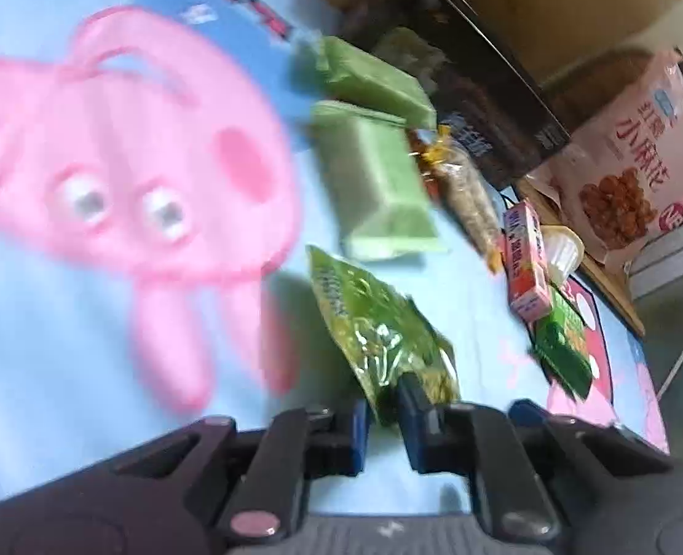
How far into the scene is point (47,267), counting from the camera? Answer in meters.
0.11 m
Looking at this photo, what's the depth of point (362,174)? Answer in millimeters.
215 mm
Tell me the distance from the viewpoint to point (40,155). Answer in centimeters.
13 cm
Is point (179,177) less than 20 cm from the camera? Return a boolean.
true
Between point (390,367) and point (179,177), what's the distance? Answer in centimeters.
10 cm
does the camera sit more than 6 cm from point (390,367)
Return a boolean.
true
